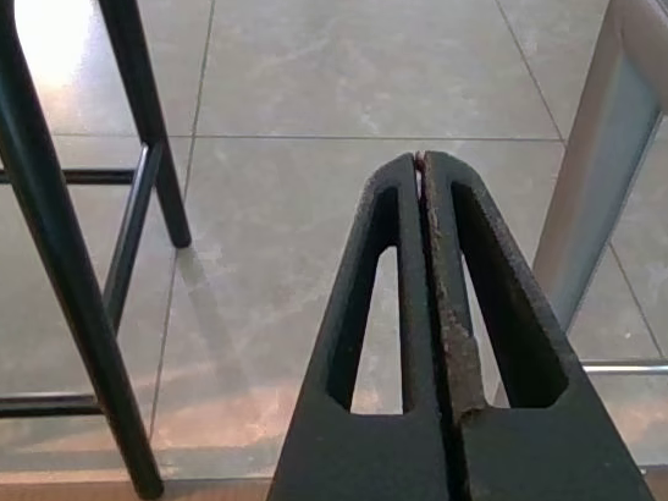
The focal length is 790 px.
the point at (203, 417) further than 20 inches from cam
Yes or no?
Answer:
yes
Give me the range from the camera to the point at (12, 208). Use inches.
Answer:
43.5 inches
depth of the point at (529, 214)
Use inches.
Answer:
45.6 inches
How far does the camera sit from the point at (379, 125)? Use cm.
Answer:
130.7 centimetres
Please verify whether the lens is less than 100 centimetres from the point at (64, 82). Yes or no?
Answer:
no
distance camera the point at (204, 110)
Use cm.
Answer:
131.5 centimetres
